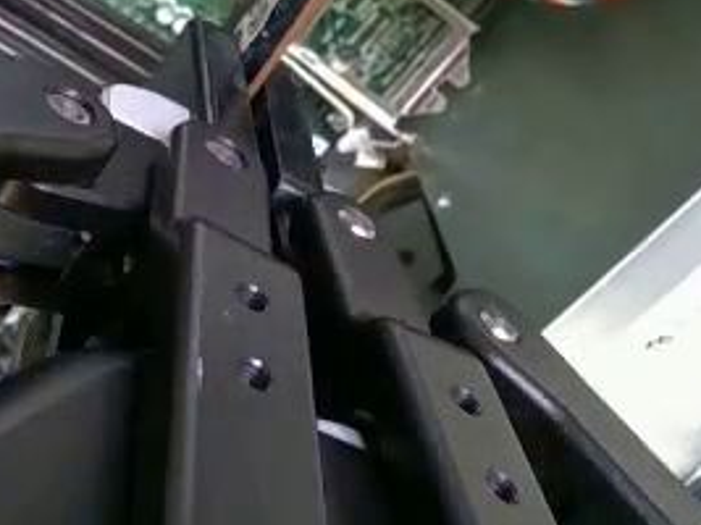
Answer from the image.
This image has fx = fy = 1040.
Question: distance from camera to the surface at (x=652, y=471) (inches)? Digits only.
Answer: 4.4

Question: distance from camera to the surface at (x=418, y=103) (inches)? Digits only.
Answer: 14.6

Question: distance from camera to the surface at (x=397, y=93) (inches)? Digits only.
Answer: 14.6

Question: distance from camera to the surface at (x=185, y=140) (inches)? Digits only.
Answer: 4.6

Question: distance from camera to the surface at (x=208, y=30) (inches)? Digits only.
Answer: 5.7

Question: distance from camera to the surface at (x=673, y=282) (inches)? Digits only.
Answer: 11.0

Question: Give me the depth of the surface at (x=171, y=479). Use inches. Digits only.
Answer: 2.8

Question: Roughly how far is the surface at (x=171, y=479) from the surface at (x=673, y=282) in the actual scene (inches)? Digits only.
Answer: 9.0

